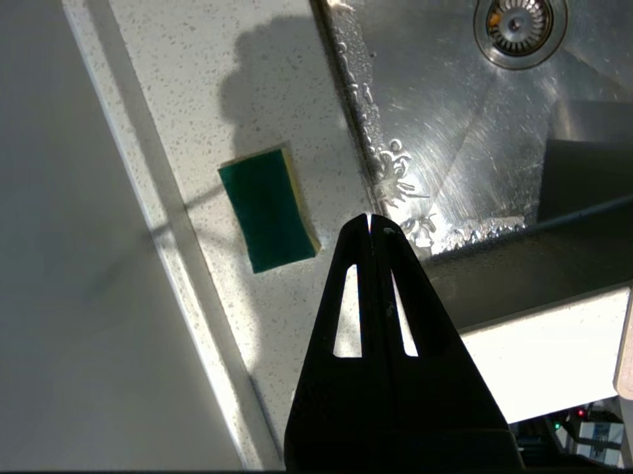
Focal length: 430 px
<question>How far away does the point at (561, 390) sit from the point where this was shot?</question>
<answer>38.4 cm</answer>
<question>How far away does the point at (286, 242) sit from the point where this was shot?</question>
<answer>36.8 cm</answer>
<question>How far away does the point at (553, 109) sit from the point where this was shot?</question>
<answer>48.8 cm</answer>
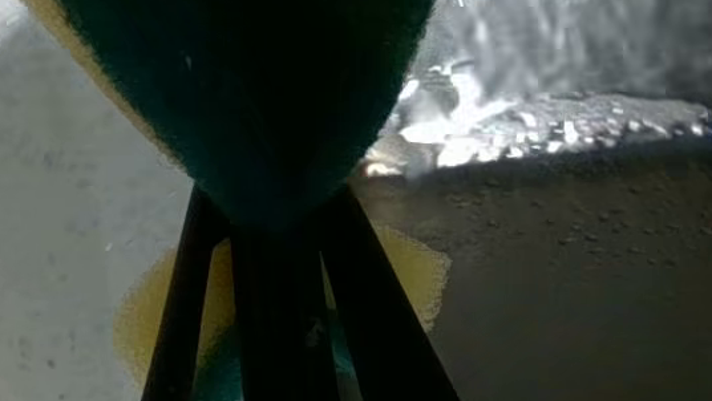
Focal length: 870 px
<question>How far away does the point at (75, 207) sit from the point where this was shot?</question>
<answer>23.9 cm</answer>
<question>How far away does the point at (1, 29) sit from the point where this was shot?</question>
<answer>21.4 cm</answer>
<question>How far away does the point at (545, 137) sit from the point where this was shot?</question>
<answer>45.8 cm</answer>
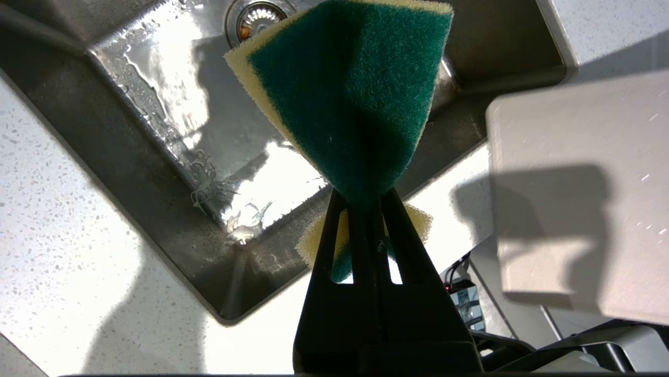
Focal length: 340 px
<question>How far away does the point at (231, 224) sit from the point where this was shot?</question>
<answer>53.9 cm</answer>
<question>How far away does the point at (50, 267) sit from the point where this was shot?</question>
<answer>32.1 cm</answer>
<question>How far away does the point at (216, 220) sit from the point where this was shot?</question>
<answer>53.3 cm</answer>
